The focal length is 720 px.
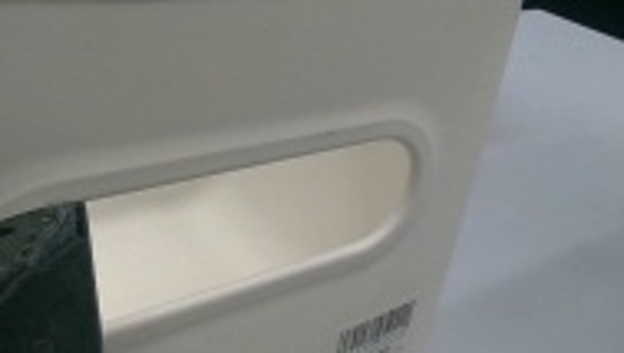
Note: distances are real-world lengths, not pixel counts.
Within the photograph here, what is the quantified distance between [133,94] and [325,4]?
3.6 centimetres

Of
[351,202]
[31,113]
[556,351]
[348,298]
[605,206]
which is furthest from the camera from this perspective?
[605,206]

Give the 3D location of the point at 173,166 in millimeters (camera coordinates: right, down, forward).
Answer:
(-23, -2, 124)

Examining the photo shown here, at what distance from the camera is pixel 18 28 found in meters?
0.098

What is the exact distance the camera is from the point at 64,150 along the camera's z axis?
0.363 ft

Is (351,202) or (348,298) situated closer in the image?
(348,298)

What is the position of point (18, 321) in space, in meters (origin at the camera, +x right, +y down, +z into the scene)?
(-0.029, 0.015, 0.074)

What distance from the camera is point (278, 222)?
0.884 feet

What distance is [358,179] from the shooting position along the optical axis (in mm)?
226

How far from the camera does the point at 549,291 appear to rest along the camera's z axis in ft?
0.985

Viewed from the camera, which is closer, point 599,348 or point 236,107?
point 236,107

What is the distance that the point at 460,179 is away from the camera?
0.180m

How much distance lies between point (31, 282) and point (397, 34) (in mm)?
87

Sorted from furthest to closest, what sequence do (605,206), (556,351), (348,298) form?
(605,206) > (556,351) > (348,298)

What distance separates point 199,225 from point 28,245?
0.220m

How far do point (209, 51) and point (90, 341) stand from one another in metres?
0.049

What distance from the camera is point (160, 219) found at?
305 mm

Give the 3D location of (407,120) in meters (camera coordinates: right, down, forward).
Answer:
(0.021, -0.012, 0.154)

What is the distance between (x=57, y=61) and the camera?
0.104m

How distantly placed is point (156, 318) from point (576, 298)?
21.7 cm

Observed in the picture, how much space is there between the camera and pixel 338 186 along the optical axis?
0.776 ft

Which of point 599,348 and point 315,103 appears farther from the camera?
point 599,348

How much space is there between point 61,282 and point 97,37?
3.9cm
